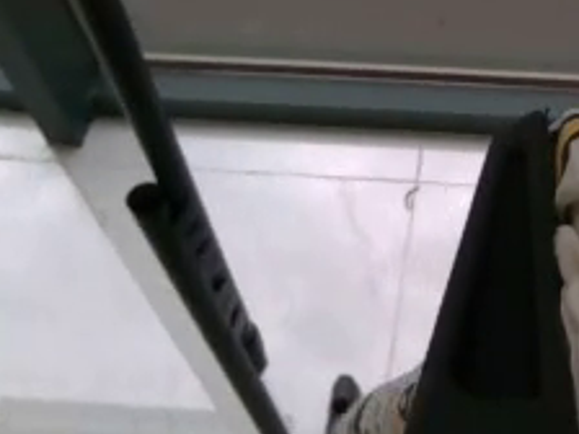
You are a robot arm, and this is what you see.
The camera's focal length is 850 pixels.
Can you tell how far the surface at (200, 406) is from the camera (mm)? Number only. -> 1316
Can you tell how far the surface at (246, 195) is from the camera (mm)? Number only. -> 1515
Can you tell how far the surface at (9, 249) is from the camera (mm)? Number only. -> 1540
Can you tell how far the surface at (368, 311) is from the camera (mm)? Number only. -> 1347
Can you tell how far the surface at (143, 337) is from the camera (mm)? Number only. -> 1398
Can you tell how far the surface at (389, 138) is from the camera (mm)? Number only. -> 1529
